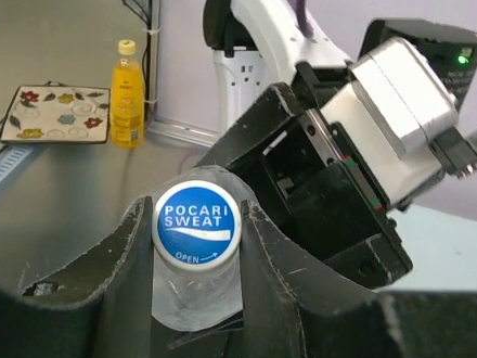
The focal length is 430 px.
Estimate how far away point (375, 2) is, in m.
0.704
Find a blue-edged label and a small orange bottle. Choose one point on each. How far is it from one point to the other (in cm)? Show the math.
Blue-edged label: at (196, 225), depth ~ 11.5 cm
Small orange bottle: at (127, 109), depth ~ 82.3 cm
Gap across the image ~ 18.4 cm
Depth gap = 82.3 - 11.5 = 70.8 cm
Distance = sqrt(gap across the image**2 + depth gap**2) = sqrt(18.4**2 + 70.8**2) = 73.2 cm
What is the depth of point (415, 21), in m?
0.246
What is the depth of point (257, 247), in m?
0.101
